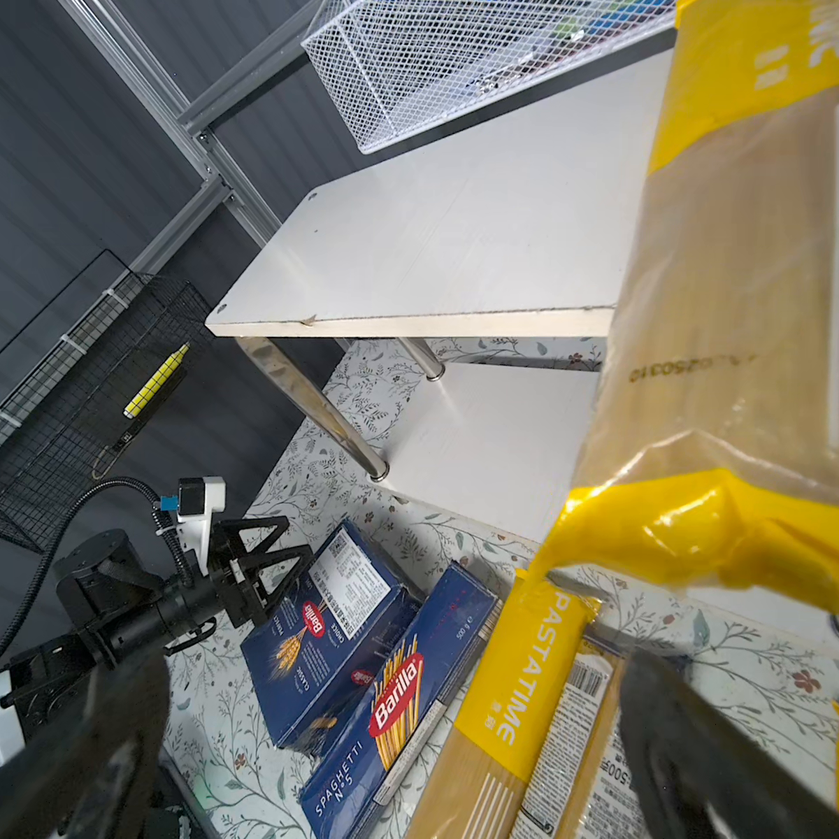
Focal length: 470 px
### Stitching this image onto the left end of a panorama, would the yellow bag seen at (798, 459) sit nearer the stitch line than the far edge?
yes

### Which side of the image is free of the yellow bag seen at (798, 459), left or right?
left

